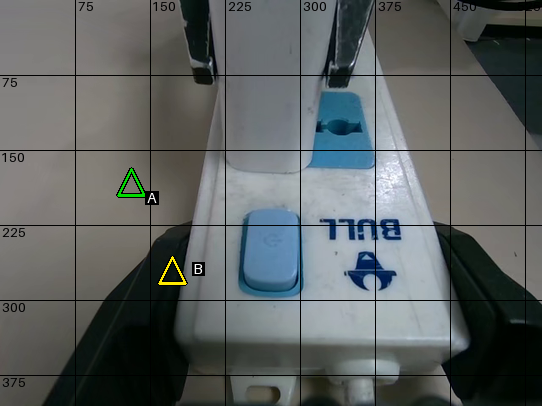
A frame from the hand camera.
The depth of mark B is 0.070m.
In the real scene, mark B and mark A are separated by 0.060m, point to point.
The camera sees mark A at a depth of 0.118m.
